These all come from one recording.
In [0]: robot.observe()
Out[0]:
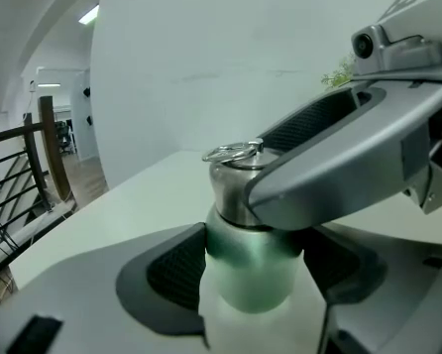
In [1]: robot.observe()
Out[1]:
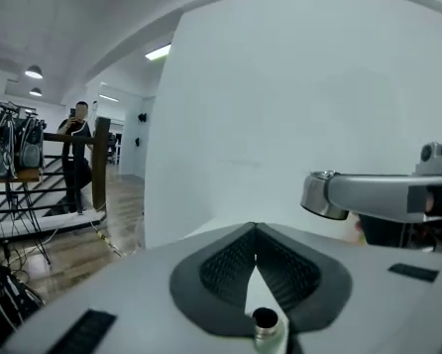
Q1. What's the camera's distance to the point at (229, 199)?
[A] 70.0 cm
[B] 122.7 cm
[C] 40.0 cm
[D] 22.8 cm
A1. [A]

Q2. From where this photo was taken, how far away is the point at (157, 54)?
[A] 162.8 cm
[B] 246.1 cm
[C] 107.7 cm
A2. [B]

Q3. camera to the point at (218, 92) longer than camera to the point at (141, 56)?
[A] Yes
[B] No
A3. [B]

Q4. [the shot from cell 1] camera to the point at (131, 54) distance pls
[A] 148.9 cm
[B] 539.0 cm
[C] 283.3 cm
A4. [C]

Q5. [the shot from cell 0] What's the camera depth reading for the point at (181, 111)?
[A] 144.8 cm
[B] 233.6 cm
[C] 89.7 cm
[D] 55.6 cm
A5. [D]

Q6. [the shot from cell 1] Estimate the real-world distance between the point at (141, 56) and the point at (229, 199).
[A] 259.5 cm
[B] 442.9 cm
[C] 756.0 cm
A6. [B]

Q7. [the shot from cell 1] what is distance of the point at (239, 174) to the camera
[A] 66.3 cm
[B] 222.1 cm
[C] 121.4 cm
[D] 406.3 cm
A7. [A]

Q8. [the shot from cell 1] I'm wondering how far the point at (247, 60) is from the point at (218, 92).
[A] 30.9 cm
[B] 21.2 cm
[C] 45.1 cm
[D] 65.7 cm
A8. [B]

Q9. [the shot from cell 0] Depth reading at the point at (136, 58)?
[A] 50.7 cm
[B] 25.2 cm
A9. [A]

